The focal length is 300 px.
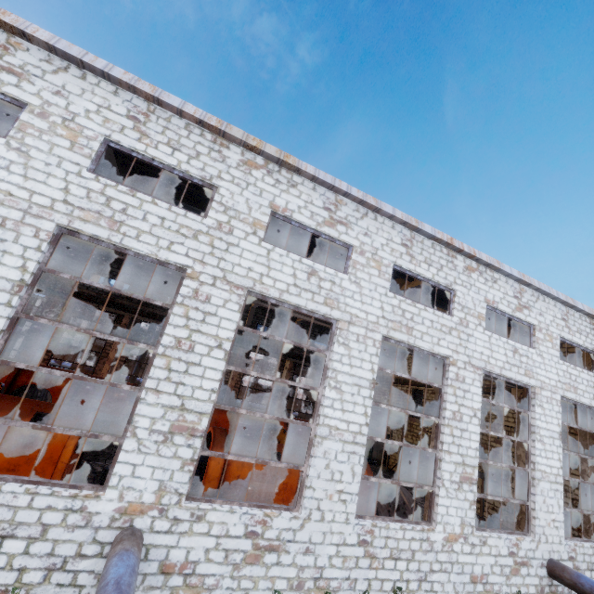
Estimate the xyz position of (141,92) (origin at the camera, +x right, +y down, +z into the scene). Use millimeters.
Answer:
(-4069, -5356, 7773)

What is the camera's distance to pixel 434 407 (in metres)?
11.0

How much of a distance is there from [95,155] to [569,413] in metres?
21.9

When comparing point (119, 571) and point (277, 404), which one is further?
point (277, 404)

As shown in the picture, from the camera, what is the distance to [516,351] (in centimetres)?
1166

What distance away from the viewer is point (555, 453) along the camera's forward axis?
11406mm

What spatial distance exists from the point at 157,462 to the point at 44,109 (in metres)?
8.60

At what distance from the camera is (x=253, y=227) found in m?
8.45

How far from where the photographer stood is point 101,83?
762cm

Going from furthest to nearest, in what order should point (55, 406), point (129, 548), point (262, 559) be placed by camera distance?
point (55, 406), point (262, 559), point (129, 548)

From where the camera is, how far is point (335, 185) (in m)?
9.48

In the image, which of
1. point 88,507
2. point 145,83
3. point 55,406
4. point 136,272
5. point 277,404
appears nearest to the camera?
point 88,507

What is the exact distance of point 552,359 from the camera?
12414 millimetres

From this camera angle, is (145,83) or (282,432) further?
(282,432)

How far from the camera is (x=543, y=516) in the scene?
10.5 meters

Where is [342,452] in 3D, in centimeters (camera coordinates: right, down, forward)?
(124, 428, 818)

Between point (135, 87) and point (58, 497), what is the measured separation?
31.3 ft

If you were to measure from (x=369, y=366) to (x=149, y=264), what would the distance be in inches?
273

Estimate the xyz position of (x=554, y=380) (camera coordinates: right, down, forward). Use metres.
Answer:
(10.58, 3.45, 12.20)

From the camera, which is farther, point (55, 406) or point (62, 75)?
point (55, 406)

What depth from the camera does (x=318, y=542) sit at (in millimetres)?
7504

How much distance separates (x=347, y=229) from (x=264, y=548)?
8.89 meters

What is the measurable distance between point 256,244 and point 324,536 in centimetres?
786
